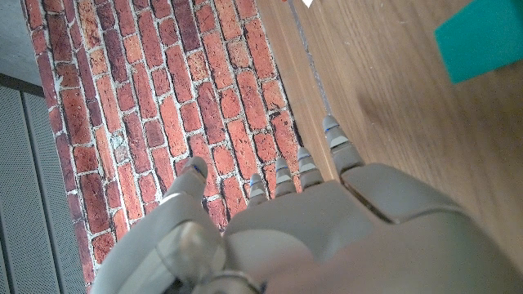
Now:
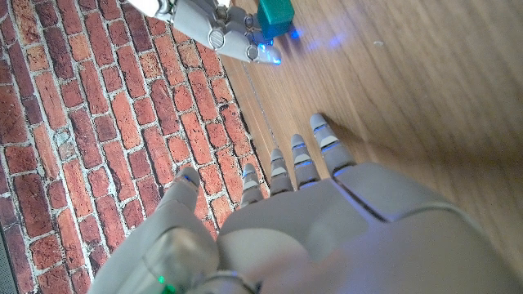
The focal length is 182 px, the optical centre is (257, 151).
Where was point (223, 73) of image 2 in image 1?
[276, 74]
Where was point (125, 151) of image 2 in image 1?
[171, 158]
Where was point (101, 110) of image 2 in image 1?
[151, 115]
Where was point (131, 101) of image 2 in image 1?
[178, 106]
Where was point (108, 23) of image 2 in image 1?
[158, 21]
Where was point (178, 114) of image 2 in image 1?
[224, 122]
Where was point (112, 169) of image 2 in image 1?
[159, 176]
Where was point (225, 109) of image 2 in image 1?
[276, 118]
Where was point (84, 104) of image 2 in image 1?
[136, 108]
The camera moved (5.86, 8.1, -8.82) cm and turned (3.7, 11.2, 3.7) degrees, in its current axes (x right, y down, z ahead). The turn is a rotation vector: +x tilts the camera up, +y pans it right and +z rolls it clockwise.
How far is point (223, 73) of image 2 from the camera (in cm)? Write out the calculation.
Same point in image 1: (276, 74)
Lens distortion: small, but non-square pixels can throw off triangulation
Estimated depth ~ 67.9 cm
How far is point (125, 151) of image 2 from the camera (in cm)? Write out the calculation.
Same point in image 1: (171, 158)
Lens distortion: small
With the camera's turn undone = (171, 158) rotated by (-3.7, -11.2, -3.7) degrees = (123, 179)
Parallax in y = 179 - 151 = 28 px
Pixels from centre = 179 - 151 = 28 px
Depth = (focal length * move down - pixels from centre * move ahead) / parallax = (182 * 8.1 - 28 * (-8.82)) / 28 = (1474.2 - (-246.96)) / 28 = 1721.16 / 28 = 61.5 cm
